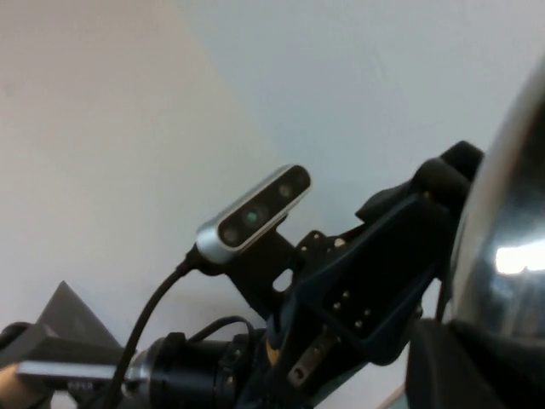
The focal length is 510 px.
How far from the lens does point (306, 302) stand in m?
0.209

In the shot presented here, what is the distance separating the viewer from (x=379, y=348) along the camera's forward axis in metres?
0.209

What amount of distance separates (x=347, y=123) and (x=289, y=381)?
0.688 meters

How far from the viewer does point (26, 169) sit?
893mm

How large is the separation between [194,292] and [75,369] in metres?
0.457

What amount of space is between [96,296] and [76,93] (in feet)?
1.245

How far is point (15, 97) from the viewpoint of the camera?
849mm

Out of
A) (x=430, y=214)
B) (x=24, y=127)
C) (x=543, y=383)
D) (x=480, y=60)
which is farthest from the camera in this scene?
(x=24, y=127)

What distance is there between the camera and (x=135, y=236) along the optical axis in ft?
3.118

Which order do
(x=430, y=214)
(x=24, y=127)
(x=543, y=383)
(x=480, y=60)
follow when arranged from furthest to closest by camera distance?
1. (x=24, y=127)
2. (x=480, y=60)
3. (x=430, y=214)
4. (x=543, y=383)

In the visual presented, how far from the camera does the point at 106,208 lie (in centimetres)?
93.0

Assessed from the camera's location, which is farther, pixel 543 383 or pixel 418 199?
pixel 418 199

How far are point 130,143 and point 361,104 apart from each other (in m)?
0.395

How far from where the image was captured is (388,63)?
779 mm

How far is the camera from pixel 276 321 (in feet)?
0.769

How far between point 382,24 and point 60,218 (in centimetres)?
63.3

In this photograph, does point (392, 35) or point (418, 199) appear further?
point (392, 35)

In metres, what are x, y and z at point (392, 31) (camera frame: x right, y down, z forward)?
(0.175, -0.264, 0.748)

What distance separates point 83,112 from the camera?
2.833ft

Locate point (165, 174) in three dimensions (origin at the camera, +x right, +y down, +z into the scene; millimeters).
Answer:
(-186, -73, 914)

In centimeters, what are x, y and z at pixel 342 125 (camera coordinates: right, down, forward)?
(12.2, -15.3, 88.0)

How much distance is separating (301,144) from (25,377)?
0.634 meters

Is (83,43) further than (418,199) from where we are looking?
Yes
